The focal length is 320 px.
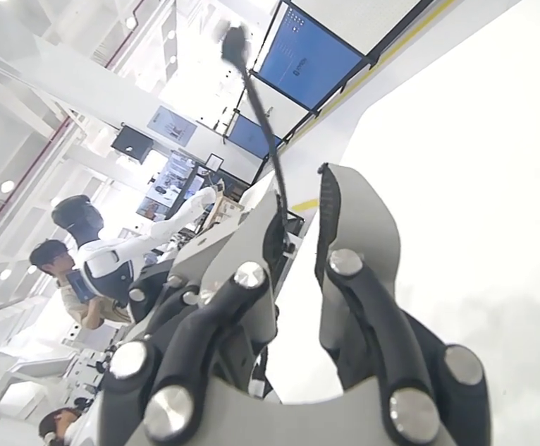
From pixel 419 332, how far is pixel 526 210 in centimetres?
22.7

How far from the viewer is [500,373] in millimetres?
202

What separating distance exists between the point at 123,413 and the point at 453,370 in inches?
2.69

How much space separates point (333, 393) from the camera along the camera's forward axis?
1.205ft

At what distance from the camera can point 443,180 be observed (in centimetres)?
33.3

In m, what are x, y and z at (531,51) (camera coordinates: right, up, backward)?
(0.282, 0.184, -0.280)

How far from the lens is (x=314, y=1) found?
2.347m

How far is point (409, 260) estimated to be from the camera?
0.334 m

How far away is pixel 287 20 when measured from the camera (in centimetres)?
266.4

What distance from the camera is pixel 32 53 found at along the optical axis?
3393mm

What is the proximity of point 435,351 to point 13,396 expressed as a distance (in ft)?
20.113

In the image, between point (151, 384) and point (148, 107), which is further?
point (148, 107)

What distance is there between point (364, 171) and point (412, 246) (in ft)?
0.766

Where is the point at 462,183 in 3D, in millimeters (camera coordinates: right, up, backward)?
(205, 41, -301)

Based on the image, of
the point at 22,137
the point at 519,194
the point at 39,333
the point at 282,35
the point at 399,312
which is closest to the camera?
the point at 399,312

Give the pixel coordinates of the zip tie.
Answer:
(261, 121)

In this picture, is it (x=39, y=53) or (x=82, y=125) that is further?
(x=82, y=125)

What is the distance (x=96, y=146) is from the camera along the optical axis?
4900mm
